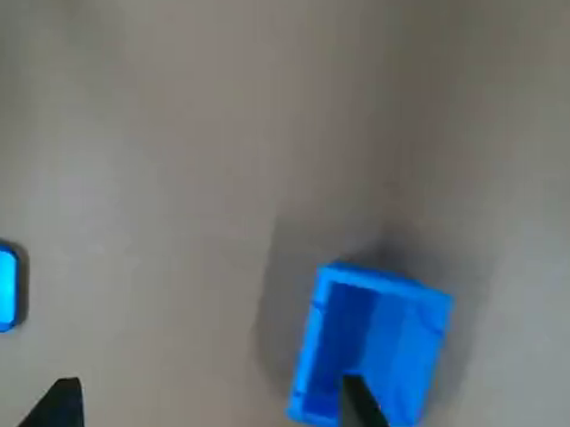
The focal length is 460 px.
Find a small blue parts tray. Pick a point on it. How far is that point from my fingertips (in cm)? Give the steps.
Where the fingertips would meet: at (214, 381), depth ≈ 15.6 cm
Small blue parts tray: at (376, 324), depth ≈ 47.6 cm
Ahead = object depth - fingertip depth = 47.6 - 15.6 = 32.0 cm
Right of the fingertips ≈ 15.0 cm
Down from the fingertips ≈ 5.4 cm
Total distance = sqrt(ahead^2 + right^2 + down^2) = sqrt(32.0^2 + 15.0^2 + 5.4^2) = 35.8 cm
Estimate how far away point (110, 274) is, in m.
0.531
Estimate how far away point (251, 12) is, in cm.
45.6
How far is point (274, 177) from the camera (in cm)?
47.6
